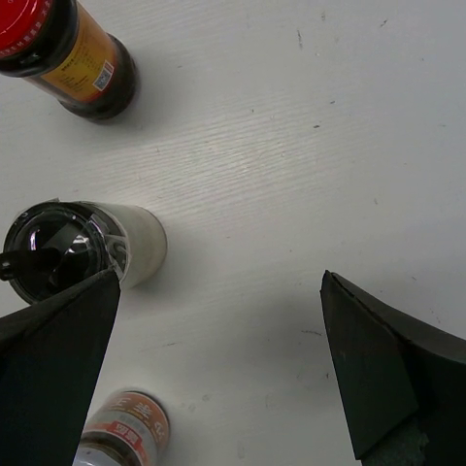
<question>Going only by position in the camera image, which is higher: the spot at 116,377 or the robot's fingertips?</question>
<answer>In the camera image, the robot's fingertips appear higher than the spot at 116,377.</answer>
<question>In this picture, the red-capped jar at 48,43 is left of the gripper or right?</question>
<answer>With the gripper as reference, the red-capped jar at 48,43 sits to the left.</answer>
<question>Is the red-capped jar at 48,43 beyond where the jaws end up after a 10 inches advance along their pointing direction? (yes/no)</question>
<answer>No.</answer>
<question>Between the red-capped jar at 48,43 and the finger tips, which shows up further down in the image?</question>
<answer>The finger tips are further down in the image.</answer>
